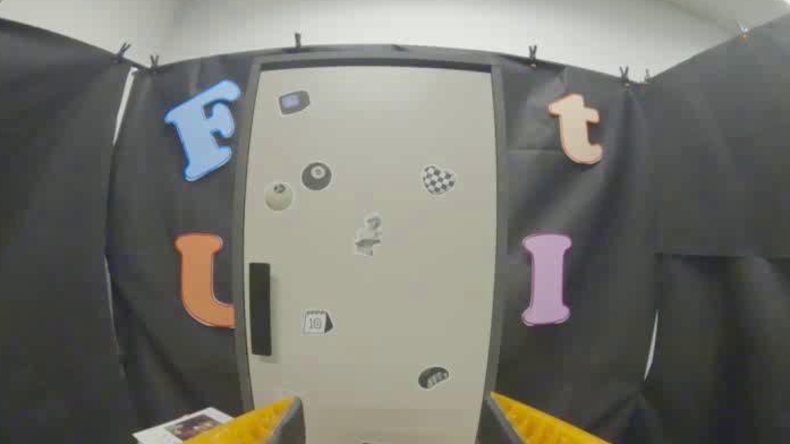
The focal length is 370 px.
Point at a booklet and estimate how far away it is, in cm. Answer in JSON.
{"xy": [180, 432], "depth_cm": 69.7}
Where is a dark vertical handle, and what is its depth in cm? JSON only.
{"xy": [260, 309], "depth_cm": 50.9}
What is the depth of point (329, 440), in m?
0.529
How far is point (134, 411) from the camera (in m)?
0.990
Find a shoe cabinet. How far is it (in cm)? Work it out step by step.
Position in the image: (373, 276)
Edge pixels: (231, 268), (497, 277)
Apparent span = √((497 − 231)² + (277 − 268)²) = 266 px
True span ≈ 38.1 cm
Depth = focal length × true span ÷ apparent span = 370 × 38.1 ÷ 266 = 53.0 cm
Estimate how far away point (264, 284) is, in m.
0.506
